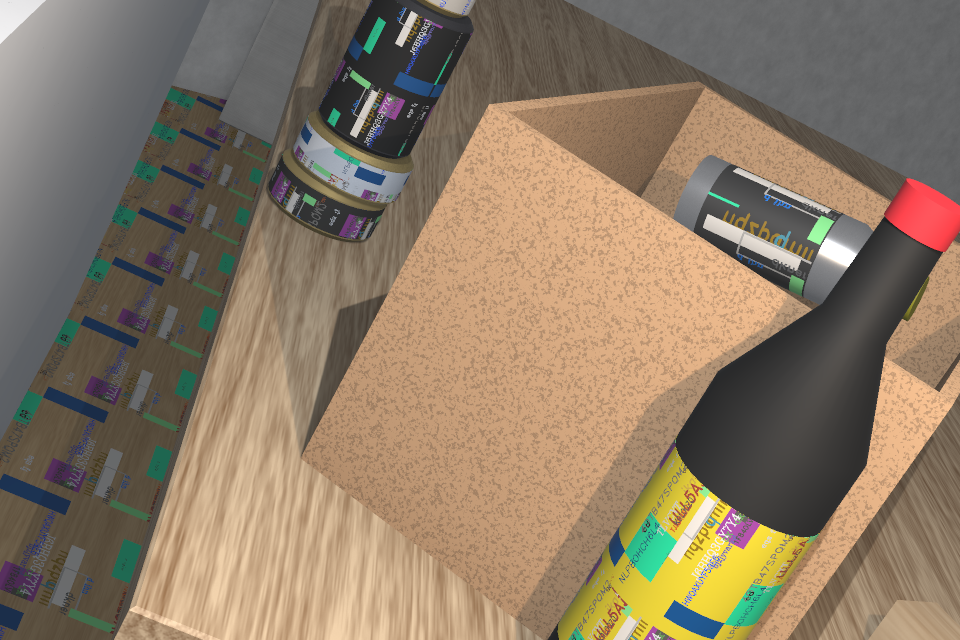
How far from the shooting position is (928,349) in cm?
107.3

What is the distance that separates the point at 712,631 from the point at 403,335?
22.4 centimetres

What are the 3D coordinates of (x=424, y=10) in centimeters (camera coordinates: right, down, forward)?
(-3.8, -21.2, 107.9)

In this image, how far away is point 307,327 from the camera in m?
0.99

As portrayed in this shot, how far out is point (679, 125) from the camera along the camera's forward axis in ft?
3.63

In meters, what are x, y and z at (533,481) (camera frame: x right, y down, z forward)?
(0.027, 0.081, 0.794)

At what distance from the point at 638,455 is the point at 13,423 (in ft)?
5.79

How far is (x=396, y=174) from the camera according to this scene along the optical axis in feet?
3.70

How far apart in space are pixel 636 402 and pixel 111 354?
2.03 m

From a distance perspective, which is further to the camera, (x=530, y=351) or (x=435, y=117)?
(x=435, y=117)

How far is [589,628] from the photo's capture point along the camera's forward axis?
0.71 meters

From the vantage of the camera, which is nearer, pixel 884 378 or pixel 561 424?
pixel 884 378

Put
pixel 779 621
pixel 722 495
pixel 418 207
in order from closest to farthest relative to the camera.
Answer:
pixel 722 495 < pixel 779 621 < pixel 418 207

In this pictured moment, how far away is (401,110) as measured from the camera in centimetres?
110.6

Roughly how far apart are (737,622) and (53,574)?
1568mm

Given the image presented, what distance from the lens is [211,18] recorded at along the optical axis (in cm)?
393.3

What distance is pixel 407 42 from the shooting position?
108.4 cm
